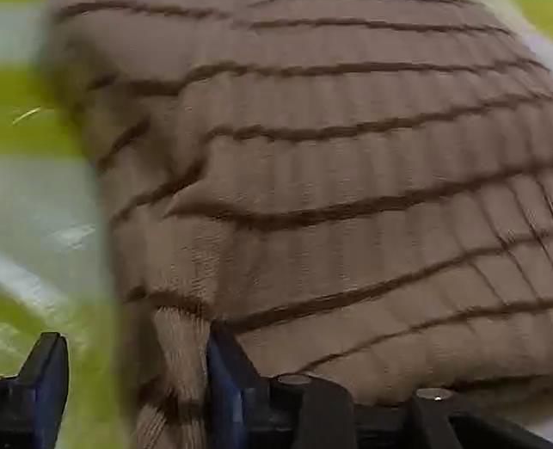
distance the point at 343,293 and the point at 337,163
A. 4.1cm
B. 2.2cm

A

How far from the camera would you say the point at 439,8 is?
A. 14.2cm
B. 26.2cm

B

Which is closer to where the photo was taken from, the point at 337,163 or the point at 248,310?
A. the point at 248,310
B. the point at 337,163

A

Would the point at 293,128 be farther from the viewpoint than the point at 457,341?
A. No
B. Yes

B

what depth is the point at 343,293 at
A. 4.0cm
B. 15.9cm
C. 8.0cm

B

Depth estimate for the point at 97,51, please.
A. 11.7cm
B. 6.9cm
C. 19.9cm

C

